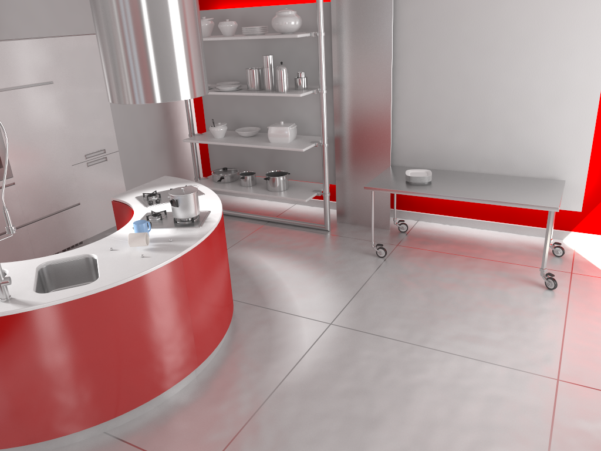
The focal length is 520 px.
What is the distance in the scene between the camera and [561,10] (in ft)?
13.3

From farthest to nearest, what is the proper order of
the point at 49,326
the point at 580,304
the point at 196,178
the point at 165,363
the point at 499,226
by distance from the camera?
the point at 196,178
the point at 499,226
the point at 580,304
the point at 165,363
the point at 49,326

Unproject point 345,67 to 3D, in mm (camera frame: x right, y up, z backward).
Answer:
(435, 1511, -4972)

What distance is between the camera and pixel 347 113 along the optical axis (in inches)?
202

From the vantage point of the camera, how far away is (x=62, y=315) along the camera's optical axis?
2.55m

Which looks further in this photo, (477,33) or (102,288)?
(477,33)

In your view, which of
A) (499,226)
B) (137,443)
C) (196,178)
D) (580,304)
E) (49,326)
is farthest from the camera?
(196,178)

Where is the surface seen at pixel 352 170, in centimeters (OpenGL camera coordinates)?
(53, 57, -533)

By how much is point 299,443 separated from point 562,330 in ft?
6.67

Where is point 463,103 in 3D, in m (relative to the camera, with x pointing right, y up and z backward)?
(1.45, 1.09, -4.65)

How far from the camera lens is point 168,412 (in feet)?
9.91

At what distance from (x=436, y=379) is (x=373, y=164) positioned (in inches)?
100

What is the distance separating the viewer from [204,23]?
5.14 meters

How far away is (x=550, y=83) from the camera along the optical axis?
4.26m

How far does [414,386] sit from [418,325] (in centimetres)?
67

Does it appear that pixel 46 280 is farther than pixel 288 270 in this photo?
No

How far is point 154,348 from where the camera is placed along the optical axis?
9.58 ft

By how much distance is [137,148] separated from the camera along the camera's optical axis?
5.75 metres

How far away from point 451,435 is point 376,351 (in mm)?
817

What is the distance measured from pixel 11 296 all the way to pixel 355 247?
313cm

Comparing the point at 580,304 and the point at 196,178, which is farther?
the point at 196,178

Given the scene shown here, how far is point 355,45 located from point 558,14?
5.55ft

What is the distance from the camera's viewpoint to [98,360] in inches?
107
